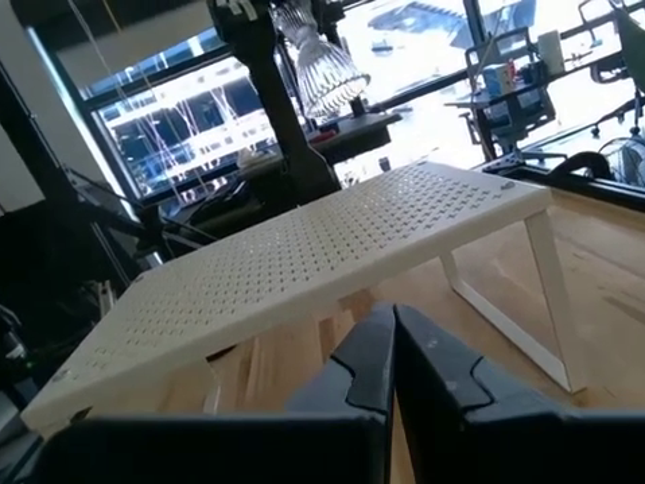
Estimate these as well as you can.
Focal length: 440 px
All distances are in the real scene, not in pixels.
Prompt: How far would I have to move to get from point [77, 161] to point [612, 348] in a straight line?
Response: ~368 cm

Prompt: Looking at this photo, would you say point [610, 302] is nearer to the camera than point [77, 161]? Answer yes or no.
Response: yes

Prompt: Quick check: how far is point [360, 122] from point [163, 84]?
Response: Roughly 269 cm.

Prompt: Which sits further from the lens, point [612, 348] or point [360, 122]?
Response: Point [360, 122] is more distant.

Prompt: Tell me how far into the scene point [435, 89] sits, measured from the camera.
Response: Approximately 335 cm.

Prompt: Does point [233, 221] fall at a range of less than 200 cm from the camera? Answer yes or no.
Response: yes

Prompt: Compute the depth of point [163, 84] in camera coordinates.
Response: The camera is 344 cm from point [163, 84].

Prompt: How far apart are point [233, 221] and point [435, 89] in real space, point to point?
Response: Approximately 263 cm.

